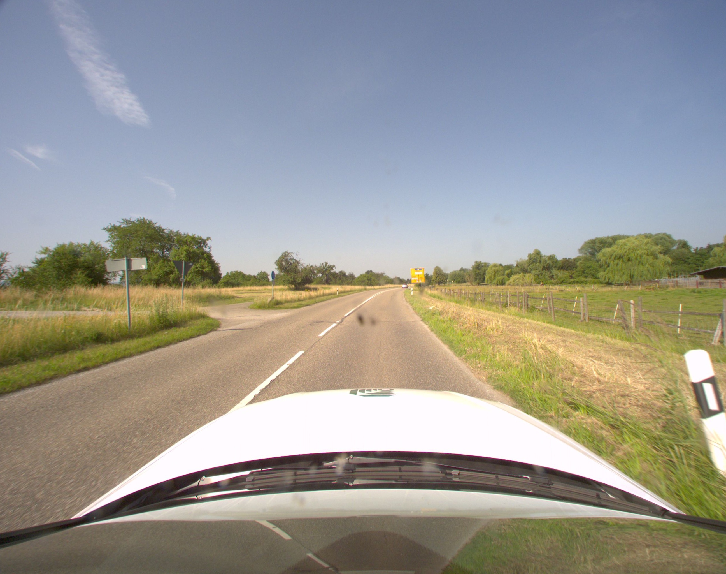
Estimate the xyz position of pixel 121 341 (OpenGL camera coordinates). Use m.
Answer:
(-6.57, -1.48, -7.23)

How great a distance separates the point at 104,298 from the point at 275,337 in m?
19.1

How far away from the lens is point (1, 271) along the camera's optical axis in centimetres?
2173

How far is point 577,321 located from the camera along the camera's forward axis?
1506 cm

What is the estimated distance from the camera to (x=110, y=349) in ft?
20.2

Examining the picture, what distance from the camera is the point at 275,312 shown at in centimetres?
1631

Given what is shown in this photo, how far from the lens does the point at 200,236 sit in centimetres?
3758

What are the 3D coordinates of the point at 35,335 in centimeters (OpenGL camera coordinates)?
(-711, -105, -580)

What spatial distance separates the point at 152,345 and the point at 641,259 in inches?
3914

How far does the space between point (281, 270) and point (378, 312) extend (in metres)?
40.1

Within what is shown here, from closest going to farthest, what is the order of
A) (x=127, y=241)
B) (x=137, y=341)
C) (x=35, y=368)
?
(x=35, y=368) < (x=137, y=341) < (x=127, y=241)

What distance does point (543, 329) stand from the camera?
9.98m

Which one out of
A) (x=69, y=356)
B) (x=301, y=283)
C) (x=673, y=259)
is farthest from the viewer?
(x=673, y=259)

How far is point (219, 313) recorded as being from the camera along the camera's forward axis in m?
15.8

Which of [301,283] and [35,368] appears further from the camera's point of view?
[301,283]

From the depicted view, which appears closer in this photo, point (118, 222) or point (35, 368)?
point (35, 368)

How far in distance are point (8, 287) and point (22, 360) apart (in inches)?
1229

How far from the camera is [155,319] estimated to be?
8.90 meters

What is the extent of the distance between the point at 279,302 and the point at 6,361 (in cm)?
1482

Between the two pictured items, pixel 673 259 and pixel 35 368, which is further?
pixel 673 259

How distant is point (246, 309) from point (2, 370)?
13.3 metres

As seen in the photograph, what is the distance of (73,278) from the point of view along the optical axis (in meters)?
24.9

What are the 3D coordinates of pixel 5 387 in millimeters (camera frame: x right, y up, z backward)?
(-5334, -1477, -3996)
